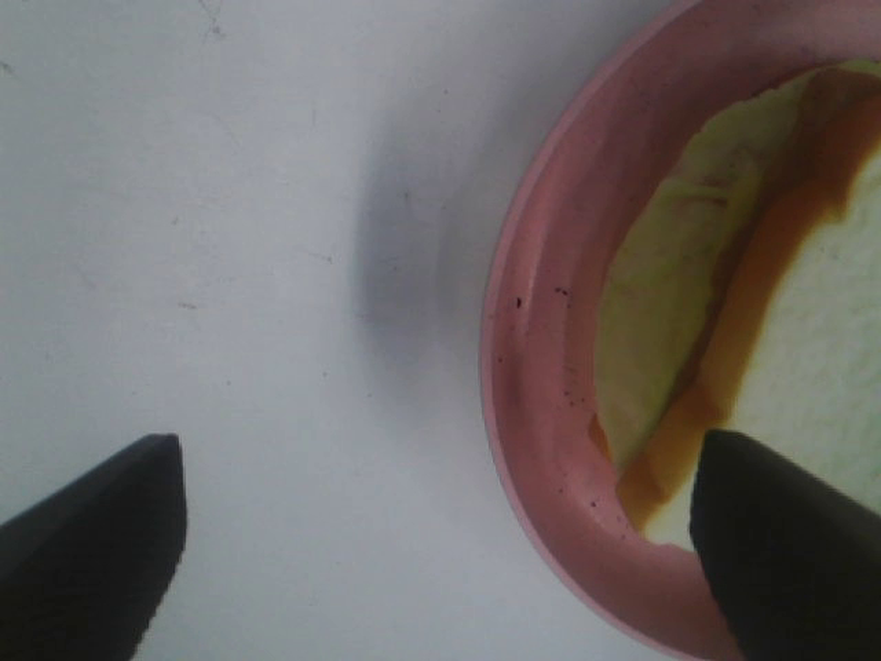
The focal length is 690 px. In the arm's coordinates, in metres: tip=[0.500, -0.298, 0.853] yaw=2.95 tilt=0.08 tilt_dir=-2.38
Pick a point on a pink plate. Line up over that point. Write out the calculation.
Pink plate: at (544, 344)
Where the gripper would land: (419, 311)
Error right in the image ≈ 0.037 m
Error up in the image ≈ -0.008 m
Image right, in the arm's axes = (cos(yaw), sin(yaw)) = (cos(2.95), sin(2.95)) = (-0.982, 0.190)
Image up, in the arm's axes = (-sin(yaw), cos(yaw)) = (-0.190, -0.982)
Move = error right · image right + error up · image up = 0.037 · (-0.982, 0.190) + (-0.008) · (-0.190, -0.982) = (-0.035, 0.015) m
Goal = tip + move = (0.500, -0.298) + (-0.035, 0.015) = (0.465, -0.283) m
Distance to move = √((-0.035)² + 0.015²) = 0.038 m
Lined up already (within 0.02 m)? 0.038 ≥ 0.02, so no
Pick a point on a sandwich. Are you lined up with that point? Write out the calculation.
Sandwich: at (812, 316)
Where the gripper would land: (419, 311)
Error right in the image ≈ 0.092 m
Error up in the image ≈ 0.015 m
Image right, in the arm's axes = (cos(yaw), sin(yaw)) = (cos(2.95), sin(2.95)) = (-0.982, 0.190)
Image up, in the arm's axes = (-sin(yaw), cos(yaw)) = (-0.190, -0.982)
Move = error right · image right + error up · image up = 0.092 · (-0.982, 0.190) + 0.015 · (-0.190, -0.982) = (-0.093, 0.003) m
Goal = tip + move = (0.500, -0.298) + (-0.093, 0.003) = (0.407, -0.295) m
Distance to move = √((-0.093)² + 0.003²) = 0.093 m
Lined up (within 0.02 m)? 0.093 ≥ 0.02, so no
